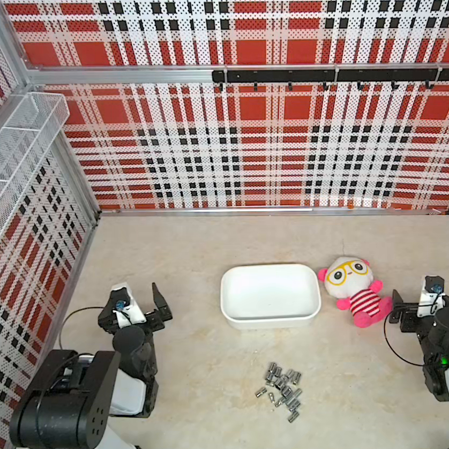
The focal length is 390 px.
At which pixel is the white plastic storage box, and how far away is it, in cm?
(250, 294), 106.5 cm
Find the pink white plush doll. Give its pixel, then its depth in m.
(350, 279), 0.983 m
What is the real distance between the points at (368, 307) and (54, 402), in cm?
69.9
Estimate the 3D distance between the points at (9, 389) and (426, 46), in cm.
121.0
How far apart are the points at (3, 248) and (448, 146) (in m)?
1.16
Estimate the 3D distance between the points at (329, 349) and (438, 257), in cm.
44.9
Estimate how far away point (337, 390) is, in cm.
88.9
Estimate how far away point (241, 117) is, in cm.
103.7
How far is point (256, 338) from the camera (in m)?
0.97
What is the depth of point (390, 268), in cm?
110.0
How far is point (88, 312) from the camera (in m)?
1.02
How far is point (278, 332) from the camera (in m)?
0.97
